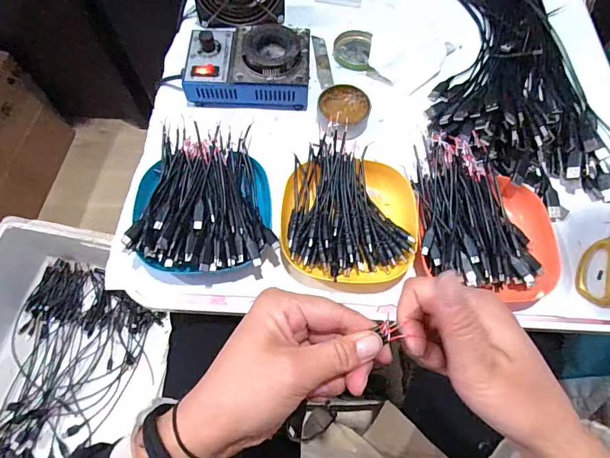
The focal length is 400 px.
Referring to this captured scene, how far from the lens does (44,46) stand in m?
0.929

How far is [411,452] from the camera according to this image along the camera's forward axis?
434 millimetres

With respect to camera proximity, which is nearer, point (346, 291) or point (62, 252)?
point (346, 291)

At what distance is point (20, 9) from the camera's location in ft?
2.842

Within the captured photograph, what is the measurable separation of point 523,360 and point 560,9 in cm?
59.0

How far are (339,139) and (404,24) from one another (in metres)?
0.240

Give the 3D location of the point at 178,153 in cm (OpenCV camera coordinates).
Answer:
(-13.5, -8.1, 42.9)

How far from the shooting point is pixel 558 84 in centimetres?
50.1

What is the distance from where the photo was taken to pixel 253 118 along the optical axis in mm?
473

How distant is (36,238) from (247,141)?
0.682 metres

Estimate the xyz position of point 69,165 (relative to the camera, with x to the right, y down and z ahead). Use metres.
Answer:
(-0.624, -0.169, 1.062)

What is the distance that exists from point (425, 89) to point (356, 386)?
1.343 feet

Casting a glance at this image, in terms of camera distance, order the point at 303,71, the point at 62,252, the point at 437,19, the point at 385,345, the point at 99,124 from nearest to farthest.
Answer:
the point at 385,345, the point at 303,71, the point at 437,19, the point at 62,252, the point at 99,124

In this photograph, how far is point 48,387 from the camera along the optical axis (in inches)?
32.32

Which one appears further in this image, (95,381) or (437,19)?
(95,381)

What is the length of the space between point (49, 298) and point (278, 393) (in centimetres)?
87.9

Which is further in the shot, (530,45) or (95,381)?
(95,381)

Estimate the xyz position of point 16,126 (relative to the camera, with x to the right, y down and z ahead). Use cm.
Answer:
(-65.2, -23.0, 90.4)

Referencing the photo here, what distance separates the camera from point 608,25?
0.750 metres

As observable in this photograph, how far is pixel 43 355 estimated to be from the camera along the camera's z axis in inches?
33.44

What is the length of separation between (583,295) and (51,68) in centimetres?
115.3

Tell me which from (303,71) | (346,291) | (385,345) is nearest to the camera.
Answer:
(385,345)

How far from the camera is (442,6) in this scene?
56.9cm
